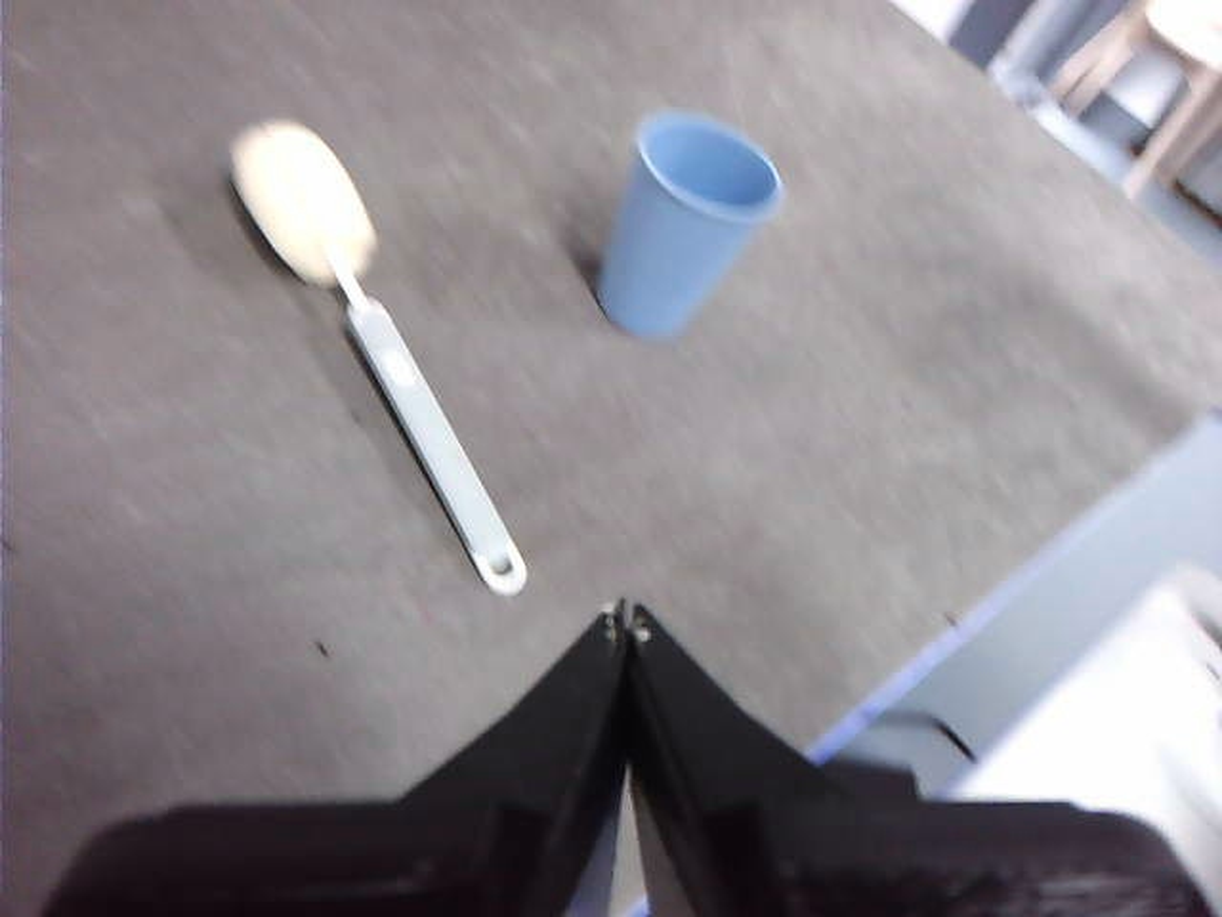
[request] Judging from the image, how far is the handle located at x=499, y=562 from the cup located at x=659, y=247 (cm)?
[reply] ~19.0 cm
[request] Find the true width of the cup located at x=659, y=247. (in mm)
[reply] ~69 mm
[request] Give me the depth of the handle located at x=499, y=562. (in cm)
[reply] ~38.7 cm
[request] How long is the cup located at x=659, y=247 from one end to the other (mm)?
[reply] ~120 mm
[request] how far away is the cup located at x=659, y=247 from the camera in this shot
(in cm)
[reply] ~46.0 cm
